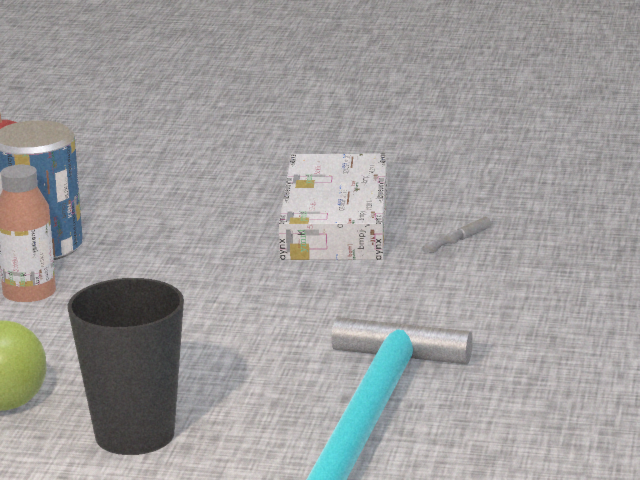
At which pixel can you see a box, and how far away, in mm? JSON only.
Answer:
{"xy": [334, 207], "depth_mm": 1845}

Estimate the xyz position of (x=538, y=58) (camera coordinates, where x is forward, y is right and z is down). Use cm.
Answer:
(230.0, 24.4, -20.2)

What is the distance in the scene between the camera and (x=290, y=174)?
6.290 ft

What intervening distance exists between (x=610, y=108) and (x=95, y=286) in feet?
2.612

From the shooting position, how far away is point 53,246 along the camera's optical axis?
1.832 meters

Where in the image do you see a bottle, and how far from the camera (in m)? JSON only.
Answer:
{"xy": [25, 237], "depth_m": 1.741}

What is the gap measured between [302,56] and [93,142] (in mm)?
327

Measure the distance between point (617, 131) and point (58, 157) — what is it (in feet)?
1.989

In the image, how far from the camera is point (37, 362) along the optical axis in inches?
61.91

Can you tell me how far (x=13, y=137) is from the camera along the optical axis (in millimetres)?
1816

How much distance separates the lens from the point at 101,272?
181.6cm

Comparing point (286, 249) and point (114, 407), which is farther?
point (286, 249)

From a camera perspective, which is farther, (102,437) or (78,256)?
(78,256)

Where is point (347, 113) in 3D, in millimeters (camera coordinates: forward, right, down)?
(2158, 29, -132)

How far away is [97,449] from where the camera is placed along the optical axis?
5.036 feet

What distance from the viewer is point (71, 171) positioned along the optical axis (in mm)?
1823

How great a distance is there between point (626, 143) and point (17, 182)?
655 millimetres

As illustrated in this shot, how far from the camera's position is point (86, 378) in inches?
59.44

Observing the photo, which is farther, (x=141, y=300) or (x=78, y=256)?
(x=78, y=256)
